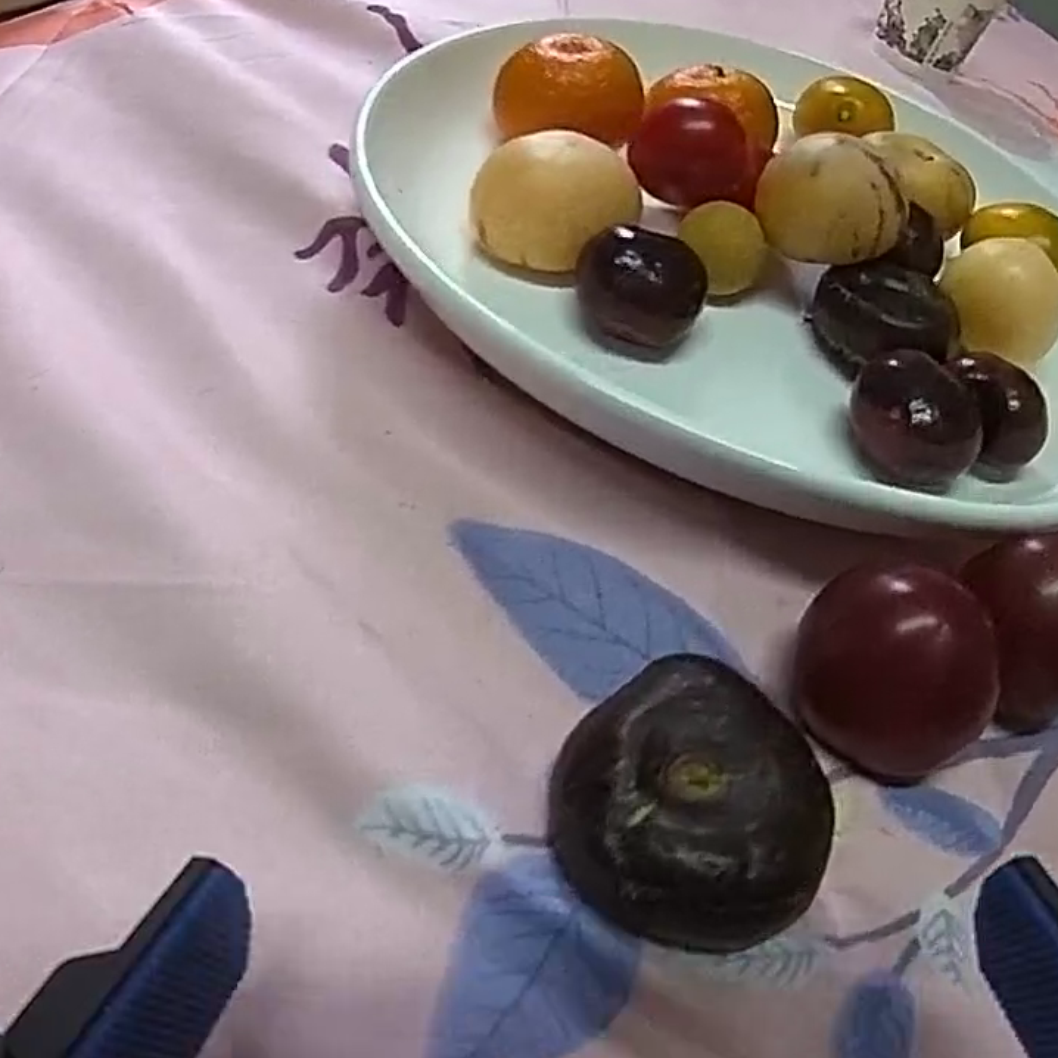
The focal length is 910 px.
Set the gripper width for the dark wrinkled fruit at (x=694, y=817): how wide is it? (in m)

Approximately 0.046 meters.

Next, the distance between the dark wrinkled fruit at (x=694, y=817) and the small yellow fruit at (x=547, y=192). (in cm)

Approximately 15.8 centimeters.

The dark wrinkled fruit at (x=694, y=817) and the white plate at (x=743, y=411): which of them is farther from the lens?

The white plate.

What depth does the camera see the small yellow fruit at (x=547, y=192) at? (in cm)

Approximately 21.0 centimeters.

